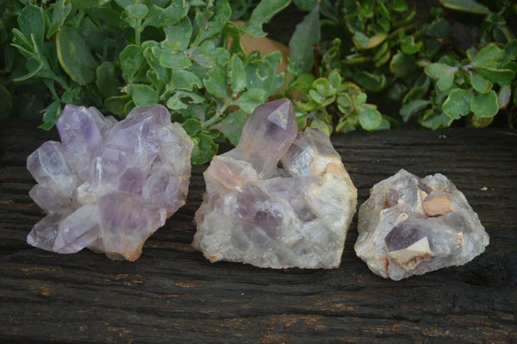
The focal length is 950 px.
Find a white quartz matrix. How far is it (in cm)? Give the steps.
Pixel: (417, 227)
Endpoints: (358, 228), (481, 225)
Size in pixels = √((481 - 358)² + (228 - 225)²) = 123 px
Physical size ≈ 6.1 cm
Distance from the camera = focal length · physical size / size in pixels = 950 · 6.1 / 123 = 47.1 cm
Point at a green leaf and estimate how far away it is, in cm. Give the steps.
Pixel: (75, 56)
Endpoints: (62, 27), (88, 83)
Size in pixels = √((88 - 62)² + (83 - 27)²) = 62 px
Physical size ≈ 3.4 cm
Distance from the camera = focal length · physical size / size in pixels = 950 · 3.4 / 62 = 52.1 cm
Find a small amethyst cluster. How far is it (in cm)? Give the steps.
Pixel: (109, 179)
Endpoints: (27, 240), (182, 129)
Size in pixels = √((182 - 27)² + (240 - 129)²) = 191 px
Physical size ≈ 9.6 cm
Distance from the camera = focal length · physical size / size in pixels = 950 · 9.6 / 191 = 47.7 cm
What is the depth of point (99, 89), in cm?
53.1
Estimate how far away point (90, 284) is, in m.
0.470
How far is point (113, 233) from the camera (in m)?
0.462
